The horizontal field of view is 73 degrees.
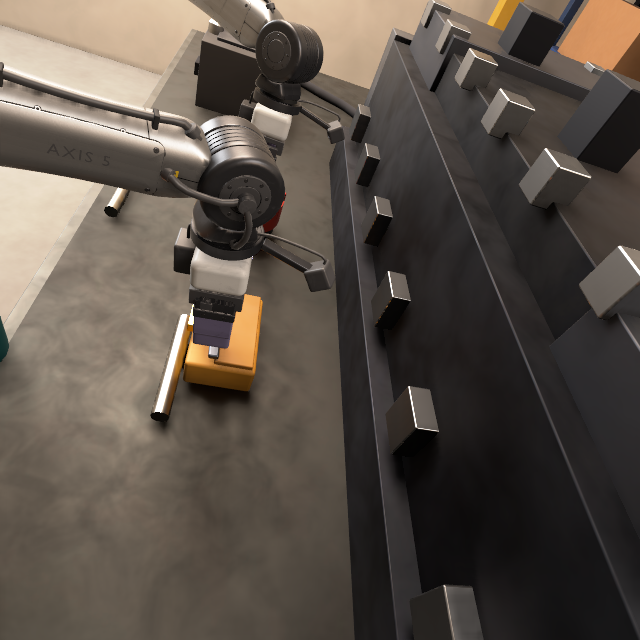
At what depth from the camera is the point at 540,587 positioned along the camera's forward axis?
27.6 centimetres

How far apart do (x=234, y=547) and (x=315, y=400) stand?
219 mm

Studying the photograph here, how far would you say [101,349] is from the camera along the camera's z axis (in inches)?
22.51

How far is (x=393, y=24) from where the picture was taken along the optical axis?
2.813 m

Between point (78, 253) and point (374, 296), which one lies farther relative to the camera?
point (78, 253)

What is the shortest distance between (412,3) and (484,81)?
2.747 meters

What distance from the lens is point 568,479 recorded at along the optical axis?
10.70 inches

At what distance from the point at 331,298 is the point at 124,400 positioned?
0.379m

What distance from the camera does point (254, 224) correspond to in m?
0.381

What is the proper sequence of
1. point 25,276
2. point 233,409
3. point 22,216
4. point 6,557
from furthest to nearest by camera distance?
point 22,216 → point 25,276 → point 233,409 → point 6,557

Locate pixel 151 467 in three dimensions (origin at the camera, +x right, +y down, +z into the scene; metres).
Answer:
(-0.191, 0.168, 0.495)

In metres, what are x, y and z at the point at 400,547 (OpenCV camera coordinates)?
(0.078, 0.220, 0.421)

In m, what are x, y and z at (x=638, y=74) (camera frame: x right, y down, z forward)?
(1.539, -1.186, 2.104)

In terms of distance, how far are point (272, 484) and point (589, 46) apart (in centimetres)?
279.2

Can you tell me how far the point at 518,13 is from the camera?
68.1 cm

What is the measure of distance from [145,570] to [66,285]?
1.311 feet

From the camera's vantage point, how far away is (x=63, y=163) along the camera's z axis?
0.301 meters

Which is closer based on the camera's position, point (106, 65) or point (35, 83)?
point (35, 83)

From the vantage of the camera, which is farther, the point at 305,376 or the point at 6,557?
the point at 305,376

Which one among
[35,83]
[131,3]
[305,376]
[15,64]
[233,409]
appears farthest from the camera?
[131,3]

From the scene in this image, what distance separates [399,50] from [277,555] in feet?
2.814

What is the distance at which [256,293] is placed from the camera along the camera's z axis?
72.6 centimetres

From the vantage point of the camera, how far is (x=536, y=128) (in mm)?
533
